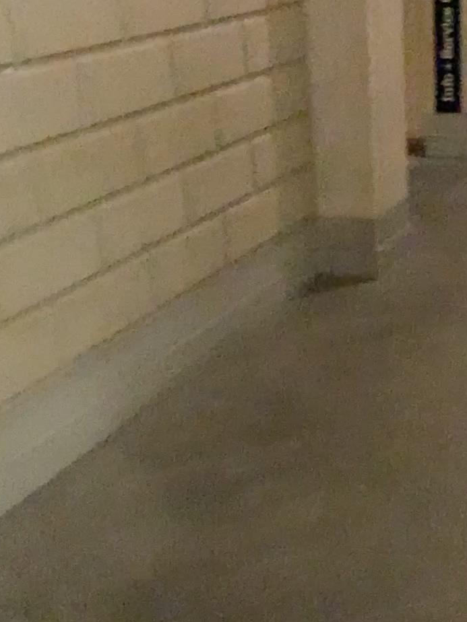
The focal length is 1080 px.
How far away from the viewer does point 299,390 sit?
4662mm

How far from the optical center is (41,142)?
3.90 metres

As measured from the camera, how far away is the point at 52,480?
4.07m

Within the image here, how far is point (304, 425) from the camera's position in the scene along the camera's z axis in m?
4.33

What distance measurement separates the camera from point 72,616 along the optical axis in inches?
128

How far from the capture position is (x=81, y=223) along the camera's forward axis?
4189 mm

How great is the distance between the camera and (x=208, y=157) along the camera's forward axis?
16.5 feet

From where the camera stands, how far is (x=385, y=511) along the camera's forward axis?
11.9ft
